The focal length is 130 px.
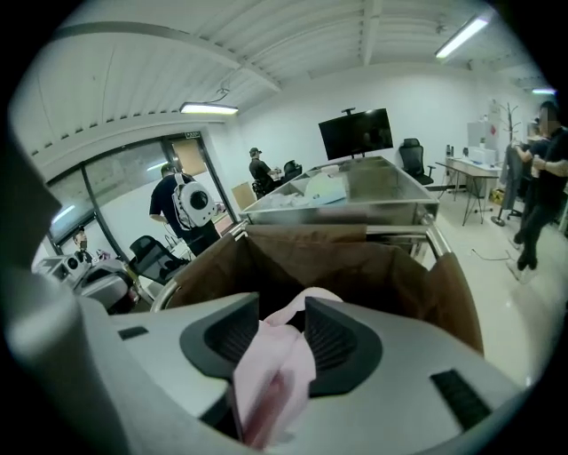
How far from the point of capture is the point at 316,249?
25.2 cm

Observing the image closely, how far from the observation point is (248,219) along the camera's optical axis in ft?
1.223

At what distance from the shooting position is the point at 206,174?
2842 millimetres

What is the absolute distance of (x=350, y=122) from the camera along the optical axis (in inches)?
71.17

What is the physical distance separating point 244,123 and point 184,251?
3.201 m

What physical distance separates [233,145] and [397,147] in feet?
12.426

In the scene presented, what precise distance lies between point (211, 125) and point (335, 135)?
2.811m

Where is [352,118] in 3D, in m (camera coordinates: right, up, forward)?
(1.160, 1.822, 1.760)

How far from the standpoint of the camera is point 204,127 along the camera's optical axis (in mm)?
2433

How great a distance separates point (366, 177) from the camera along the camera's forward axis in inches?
18.83

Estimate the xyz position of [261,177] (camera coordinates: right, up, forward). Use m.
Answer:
(-0.466, 0.978, 2.578)

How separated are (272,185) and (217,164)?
152.9cm

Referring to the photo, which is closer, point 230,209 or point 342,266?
point 342,266

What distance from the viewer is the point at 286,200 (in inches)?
16.63

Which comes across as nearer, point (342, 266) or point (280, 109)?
point (342, 266)

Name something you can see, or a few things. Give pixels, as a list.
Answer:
- pink cloth (274, 372)

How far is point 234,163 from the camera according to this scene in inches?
124.61

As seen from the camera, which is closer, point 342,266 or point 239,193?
point 342,266
